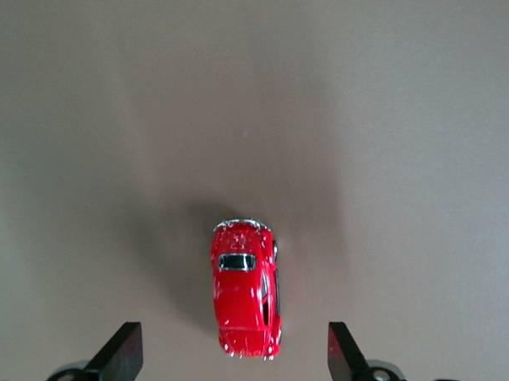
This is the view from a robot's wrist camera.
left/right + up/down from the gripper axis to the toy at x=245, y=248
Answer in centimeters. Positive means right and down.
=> (0.3, -3.1)
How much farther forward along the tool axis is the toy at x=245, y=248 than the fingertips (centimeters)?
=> 4.8
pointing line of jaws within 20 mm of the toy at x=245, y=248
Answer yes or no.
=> no
